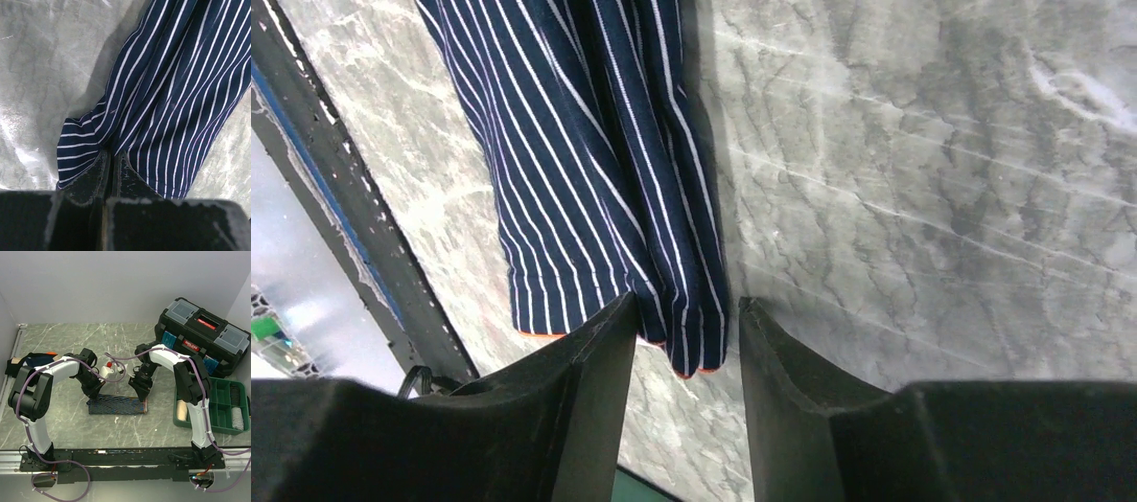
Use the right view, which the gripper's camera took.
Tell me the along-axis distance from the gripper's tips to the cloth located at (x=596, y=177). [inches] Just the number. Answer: 0.6
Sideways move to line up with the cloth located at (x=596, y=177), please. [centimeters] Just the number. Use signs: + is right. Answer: -2.4
